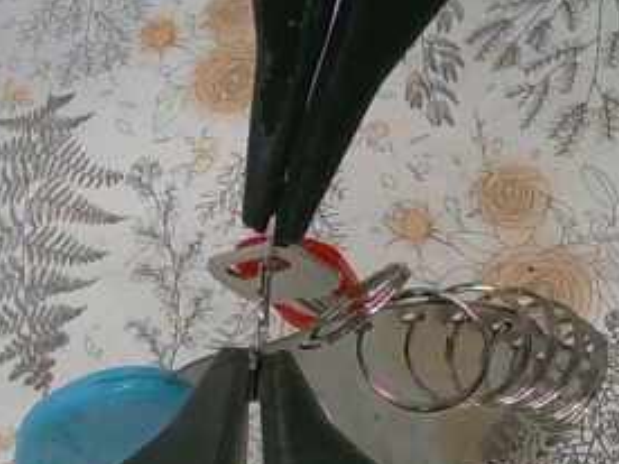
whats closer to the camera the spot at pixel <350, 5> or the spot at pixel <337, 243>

spot at pixel <350, 5>

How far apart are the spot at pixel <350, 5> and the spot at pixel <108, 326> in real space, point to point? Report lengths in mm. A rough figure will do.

257

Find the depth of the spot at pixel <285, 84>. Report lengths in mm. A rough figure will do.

129

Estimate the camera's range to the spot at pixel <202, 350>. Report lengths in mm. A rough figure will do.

332

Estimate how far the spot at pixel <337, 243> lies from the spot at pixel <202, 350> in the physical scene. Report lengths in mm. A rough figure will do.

66

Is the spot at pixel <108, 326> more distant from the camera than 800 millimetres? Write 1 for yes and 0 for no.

0

